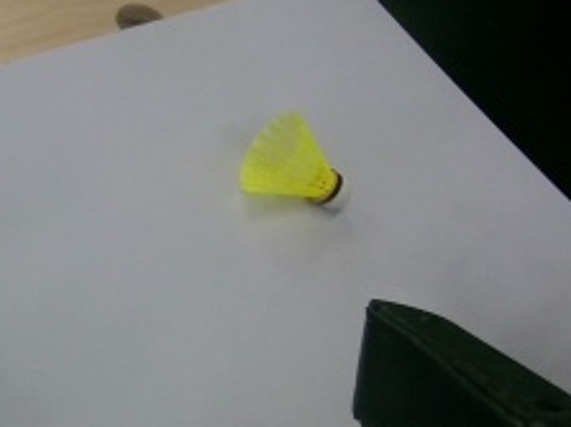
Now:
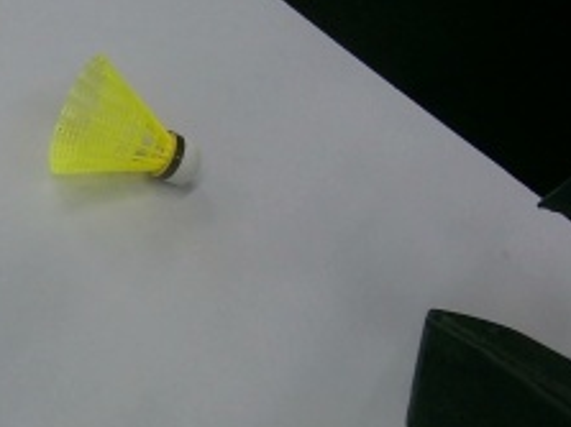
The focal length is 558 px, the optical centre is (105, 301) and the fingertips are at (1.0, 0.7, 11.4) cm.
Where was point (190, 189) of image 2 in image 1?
[337, 213]
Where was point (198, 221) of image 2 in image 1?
[339, 237]
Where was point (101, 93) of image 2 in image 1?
[287, 136]
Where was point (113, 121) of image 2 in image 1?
[293, 158]
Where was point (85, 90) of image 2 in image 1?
[275, 132]
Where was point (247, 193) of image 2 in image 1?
[379, 220]
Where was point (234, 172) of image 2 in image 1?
[374, 205]
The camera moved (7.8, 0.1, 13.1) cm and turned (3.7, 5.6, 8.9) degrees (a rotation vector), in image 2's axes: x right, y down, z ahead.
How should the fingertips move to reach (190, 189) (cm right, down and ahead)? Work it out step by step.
Match in image 1: (337, 213)
Lens distortion: small
Corrected for the turn = (337, 213) rotated by (-3.7, -5.6, -8.9) degrees = (261, 223)
Parallax in x = 261 - 190 = 71 px
Pixels from centre = 261 - 105 = 156 px
Depth = (focal length * move right - pixels from centre * move ahead) / parallax = (558 * 7.8 - 156 * 13.1) / 71 = (4352.4 - 2043.6) / 71 = 2308.8 / 71 = 32.5 cm
Right of the camera = (x - centre x) * depth / focal length = (190 - 105) * 32.5 / 558 = 5.0 cm
Down from the camera = (y - centre y) * depth / focal length = (189 - 301) * 32.5 / 558 = -6.5 cm
From the fingertips = (right, down, depth) - fingertips = (5.0, -6.5, 32.5) - (1.0, 0.7, 11.4) = (4.0, -7.2, 21.1) cm
Would closing now pinch that exact spot? no
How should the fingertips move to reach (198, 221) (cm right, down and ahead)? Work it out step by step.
Match in image 1: (339, 237)
Lens distortion: small
Corrected for the turn = (339, 237) rotated by (-3.7, -5.6, -8.9) degrees = (267, 245)
Parallax in x = 267 - 198 = 69 px
Pixels from centre = 267 - 105 = 162 px
Depth = (focal length * move right - pixels from centre * move ahead) / parallax = (558 * 7.8 - 162 * 13.1) / 69 = (4352.4 - 2122.2) / 69 = 2230.2 / 69 = 32.3 cm
Right of the camera = (x - centre x) * depth / focal length = (198 - 105) * 32.3 / 558 = 5.4 cm
Down from the camera = (y - centre y) * depth / focal length = (221 - 301) * 32.3 / 558 = -4.6 cm
From the fingertips = (right, down, depth) - fingertips = (5.4, -4.6, 32.3) - (1.0, 0.7, 11.4) = (4.4, -5.3, 20.9) cm
Would closing now pinch that exact spot? no
